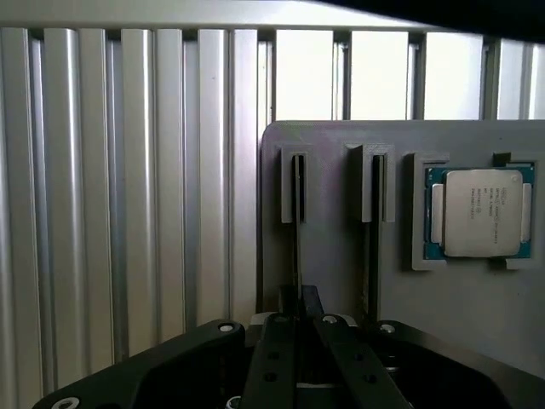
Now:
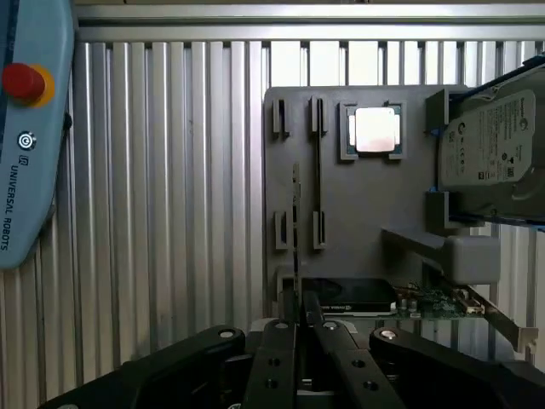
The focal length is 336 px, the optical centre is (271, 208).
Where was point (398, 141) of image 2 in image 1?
[526, 236]
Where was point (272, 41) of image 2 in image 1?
[278, 29]
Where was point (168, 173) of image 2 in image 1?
[79, 278]
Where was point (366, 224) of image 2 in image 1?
hidden
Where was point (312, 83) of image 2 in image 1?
[354, 110]
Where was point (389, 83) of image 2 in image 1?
[501, 114]
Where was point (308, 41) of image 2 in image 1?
[349, 30]
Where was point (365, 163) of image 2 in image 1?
[454, 268]
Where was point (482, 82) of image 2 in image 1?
out of view
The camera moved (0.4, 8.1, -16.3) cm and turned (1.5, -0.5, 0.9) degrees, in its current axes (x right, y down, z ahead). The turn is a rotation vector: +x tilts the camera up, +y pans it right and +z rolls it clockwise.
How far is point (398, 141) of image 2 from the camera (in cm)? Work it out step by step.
Match in image 1: (526, 236)
Lens distortion: small
Corrected for the turn = (526, 236) rotated by (-1.5, 0.5, -0.9) degrees = (532, 241)
Parallax in x = 532 - 398 = 134 px
Pixels from centre = 532 - 271 = 261 px
Depth = (focal length × move right - pixels from centre × move ahead) / parallax = (336 × 0.4 - 261 × (-16.3)) / 134 = (134.4 - (-4254.3)) / 134 = 4388.7 / 134 = 32.8 cm
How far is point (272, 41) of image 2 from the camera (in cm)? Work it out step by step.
Match in image 1: (278, 29)
Lens distortion: small
Corrected for the turn = (278, 29) rotated by (-1.5, 0.5, -0.9) degrees = (278, 40)
Parallax in x = 278 - 272 = 6 px, too small to triangulate
Depth ≈ 34.1 cm
